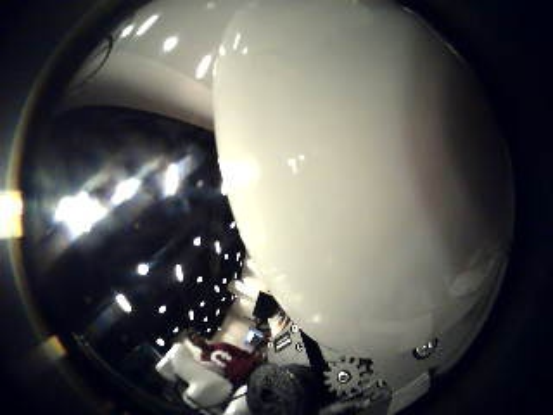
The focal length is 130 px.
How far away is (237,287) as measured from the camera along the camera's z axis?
5.991 metres

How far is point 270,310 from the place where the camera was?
5.698 ft
